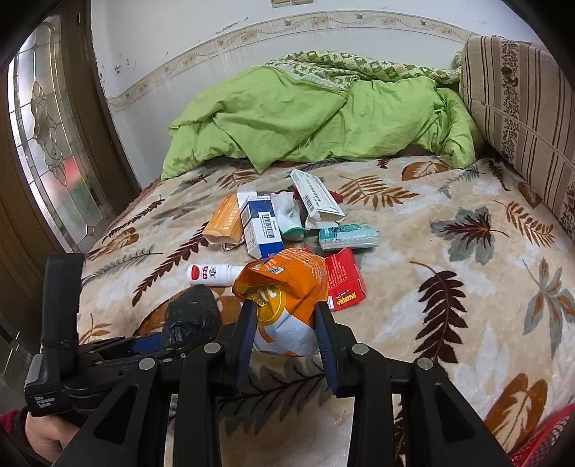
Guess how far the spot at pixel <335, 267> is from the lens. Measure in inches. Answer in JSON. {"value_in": 10.0}
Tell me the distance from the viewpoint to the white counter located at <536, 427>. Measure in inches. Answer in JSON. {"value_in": null}
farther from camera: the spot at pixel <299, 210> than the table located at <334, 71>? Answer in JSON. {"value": null}
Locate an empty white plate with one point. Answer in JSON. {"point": null}
